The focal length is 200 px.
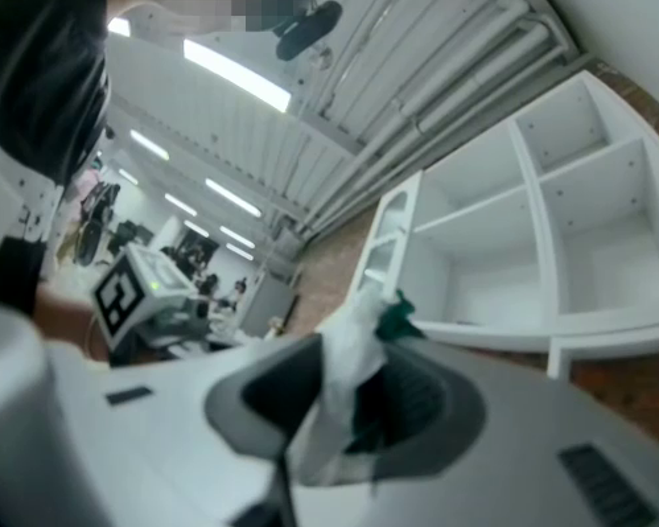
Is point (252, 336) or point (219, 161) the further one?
point (219, 161)

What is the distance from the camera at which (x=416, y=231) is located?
0.634 meters

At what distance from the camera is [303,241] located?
3847 millimetres

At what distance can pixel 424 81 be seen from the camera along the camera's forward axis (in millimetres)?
1021

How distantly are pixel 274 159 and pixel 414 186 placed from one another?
2.459 m

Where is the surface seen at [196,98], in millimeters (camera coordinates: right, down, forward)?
(-1878, -2163, 1916)

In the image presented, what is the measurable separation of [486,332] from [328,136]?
1.940 meters

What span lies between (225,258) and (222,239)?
2.526ft

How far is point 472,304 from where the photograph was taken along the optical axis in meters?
0.563

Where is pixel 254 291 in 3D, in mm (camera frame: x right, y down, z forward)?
(-996, 377, 2596)

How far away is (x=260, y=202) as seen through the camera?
3555 mm

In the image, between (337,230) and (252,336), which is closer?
(252,336)

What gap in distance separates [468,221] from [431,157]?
1.135m

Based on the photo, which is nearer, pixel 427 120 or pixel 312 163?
pixel 427 120

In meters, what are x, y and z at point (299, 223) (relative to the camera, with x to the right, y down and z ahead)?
(-0.581, -0.744, 3.717)

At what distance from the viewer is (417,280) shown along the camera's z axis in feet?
2.043

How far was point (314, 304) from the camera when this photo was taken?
212.7cm

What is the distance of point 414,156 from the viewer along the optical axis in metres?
1.297

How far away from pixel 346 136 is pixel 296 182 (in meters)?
1.337

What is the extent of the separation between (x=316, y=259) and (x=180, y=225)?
6.585m

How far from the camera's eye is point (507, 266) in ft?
1.607

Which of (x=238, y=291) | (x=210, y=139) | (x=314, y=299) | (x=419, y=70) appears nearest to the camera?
(x=419, y=70)

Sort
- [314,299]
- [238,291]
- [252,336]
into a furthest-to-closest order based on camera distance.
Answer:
1. [238,291]
2. [252,336]
3. [314,299]
